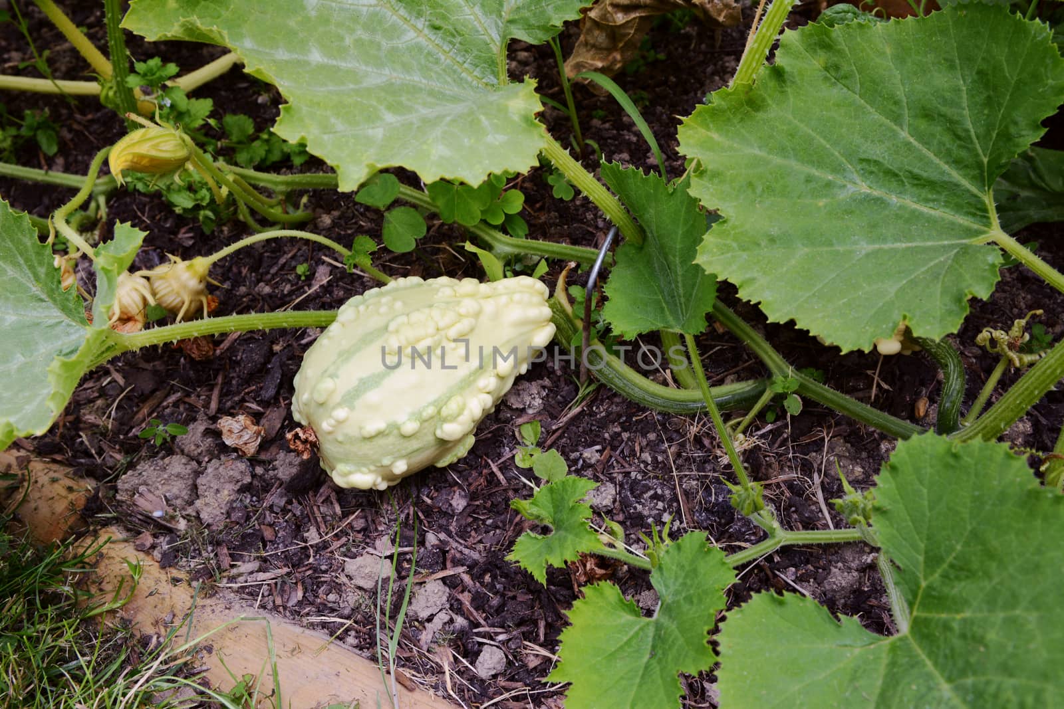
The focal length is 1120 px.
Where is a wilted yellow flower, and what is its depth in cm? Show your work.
Location: (149, 152)
Edges: (108, 159), (187, 145)
Apparent span = sqrt((187 - 108)**2 + (159 - 145)**2) = 80 px
True span ~ 4.4 cm
Distance from the camera = focal length * true span / apparent span = 1120 * 4.4 / 80 = 61.6 cm
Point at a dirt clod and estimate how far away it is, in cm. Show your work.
Location: (163, 480)
Edges: (118, 482), (195, 478)
Apparent span = sqrt((195 - 118)**2 + (482 - 478)**2) = 77 px
True span ~ 4.3 cm
Distance from the camera = focal length * true span / apparent span = 1120 * 4.3 / 77 = 62.5 cm
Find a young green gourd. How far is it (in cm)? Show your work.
Location: (415, 372)
Edges: (308, 438), (545, 287)
Apparent span = sqrt((545 - 308)**2 + (438 - 287)**2) = 281 px
True span ~ 14.7 cm
Distance from the camera = focal length * true span / apparent span = 1120 * 14.7 / 281 = 58.6 cm
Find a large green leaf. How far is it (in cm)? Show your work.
Location: (659, 258)
Edges: (650, 175), (663, 329)
Apparent span = sqrt((663 - 650)**2 + (329 - 175)**2) = 155 px
True span ~ 7.8 cm
Distance from the camera = focal length * true span / apparent span = 1120 * 7.8 / 155 = 56.4 cm
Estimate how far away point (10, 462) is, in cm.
64.4
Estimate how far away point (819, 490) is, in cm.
60.1
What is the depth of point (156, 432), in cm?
64.2
